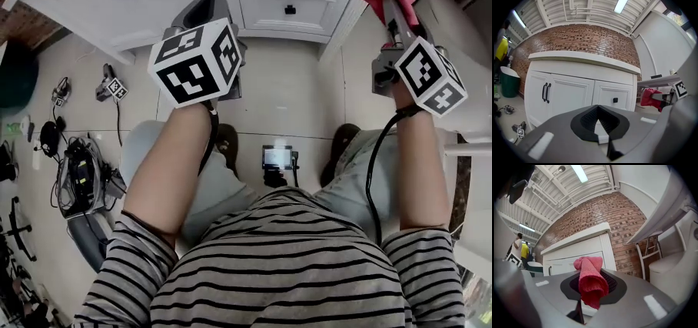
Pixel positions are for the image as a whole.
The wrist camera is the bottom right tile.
The surface at [636, 262] is at a depth of fifty-four centimetres.
The distance between the lens and the surface at [629, 212] is seventy-one centimetres.
Measured from the camera, the closer of the surface at [556, 244] and the surface at [625, 233] is the surface at [556, 244].
Measured from the camera, the surface at [596, 255] is twenty-five centimetres away.
The actual distance between the surface at [596, 255] and the surface at [636, 262] is close to sixty-six centimetres.
The camera sees the surface at [630, 269] at a depth of fifty-five centimetres.
